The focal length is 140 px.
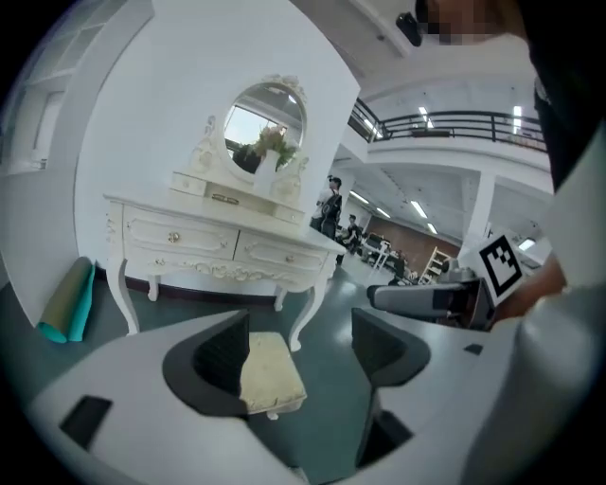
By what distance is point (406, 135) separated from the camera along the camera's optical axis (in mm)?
1986

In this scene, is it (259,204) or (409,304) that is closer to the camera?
(409,304)

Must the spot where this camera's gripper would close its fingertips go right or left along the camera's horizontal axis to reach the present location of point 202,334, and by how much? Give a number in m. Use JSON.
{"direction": "left", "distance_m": 0.053}

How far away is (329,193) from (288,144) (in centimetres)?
184.1

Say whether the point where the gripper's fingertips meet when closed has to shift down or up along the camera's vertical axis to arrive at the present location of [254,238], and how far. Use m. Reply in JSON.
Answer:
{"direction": "up", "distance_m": 0.068}

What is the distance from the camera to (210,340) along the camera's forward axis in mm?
50

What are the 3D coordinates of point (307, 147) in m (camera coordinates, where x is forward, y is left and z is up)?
(0.785, -0.024, 0.589)

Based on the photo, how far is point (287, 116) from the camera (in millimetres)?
666

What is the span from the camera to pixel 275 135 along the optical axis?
1.930ft

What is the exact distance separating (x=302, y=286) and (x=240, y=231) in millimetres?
349

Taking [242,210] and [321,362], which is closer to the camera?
[242,210]

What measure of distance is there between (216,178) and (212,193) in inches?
3.73

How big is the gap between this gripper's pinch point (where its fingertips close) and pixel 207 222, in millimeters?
412

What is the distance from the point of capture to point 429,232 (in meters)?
4.17

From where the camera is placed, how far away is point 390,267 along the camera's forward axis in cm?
446.1

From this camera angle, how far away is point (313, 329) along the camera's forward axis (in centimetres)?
106.0

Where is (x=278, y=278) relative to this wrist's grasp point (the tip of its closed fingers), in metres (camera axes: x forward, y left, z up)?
(0.453, 0.107, -0.094)

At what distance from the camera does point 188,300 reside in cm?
80.7

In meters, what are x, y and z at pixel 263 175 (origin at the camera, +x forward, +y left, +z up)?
(0.681, 0.203, 0.345)

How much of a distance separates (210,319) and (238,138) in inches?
33.76

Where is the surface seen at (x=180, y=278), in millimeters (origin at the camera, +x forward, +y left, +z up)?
(795, 849, -245)

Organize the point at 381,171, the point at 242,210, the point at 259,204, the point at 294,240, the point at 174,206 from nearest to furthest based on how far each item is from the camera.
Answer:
1. the point at 174,206
2. the point at 294,240
3. the point at 242,210
4. the point at 259,204
5. the point at 381,171

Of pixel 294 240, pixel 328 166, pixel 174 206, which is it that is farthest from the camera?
pixel 328 166

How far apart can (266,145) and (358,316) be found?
0.77m

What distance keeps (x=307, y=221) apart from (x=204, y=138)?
796mm

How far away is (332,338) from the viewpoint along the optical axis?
1022mm

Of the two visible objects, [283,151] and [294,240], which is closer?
[294,240]
